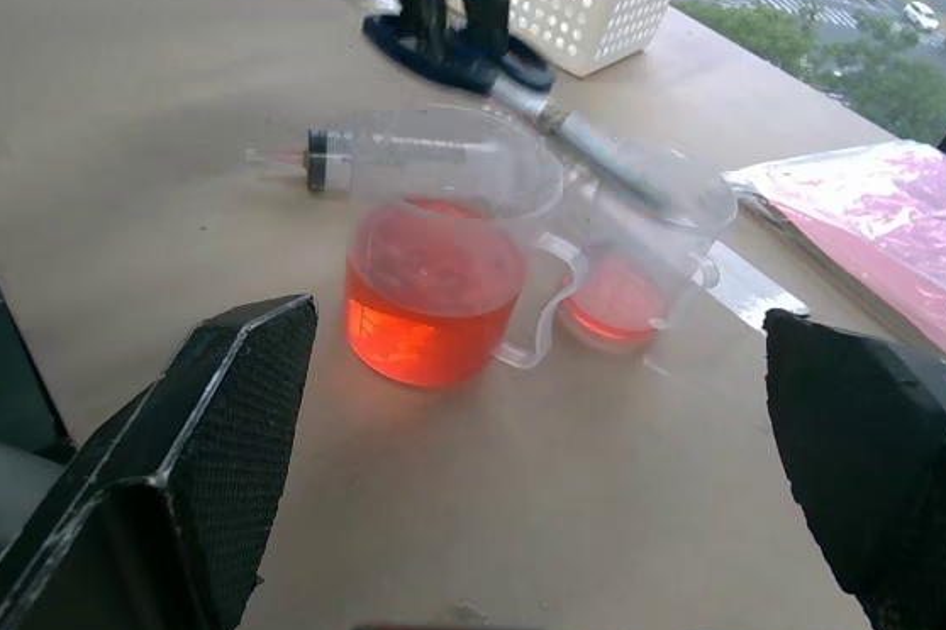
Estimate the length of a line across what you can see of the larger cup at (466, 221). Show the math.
Actual size ~ 12.6 cm
Opposite edges: (466, 109), (466, 378)
Size in pixels = 378 - 109 = 269 px
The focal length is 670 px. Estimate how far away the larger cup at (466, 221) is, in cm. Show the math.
Depth = focal length * actual size / size in pixels = 670 * 12.6 / 269 = 31.4 cm
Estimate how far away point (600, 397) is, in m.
0.33
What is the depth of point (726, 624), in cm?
25.9
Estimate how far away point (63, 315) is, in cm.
30.0
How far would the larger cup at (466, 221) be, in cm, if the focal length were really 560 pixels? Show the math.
Depth = focal length * actual size / size in pixels = 560 * 12.6 / 269 = 26.2 cm
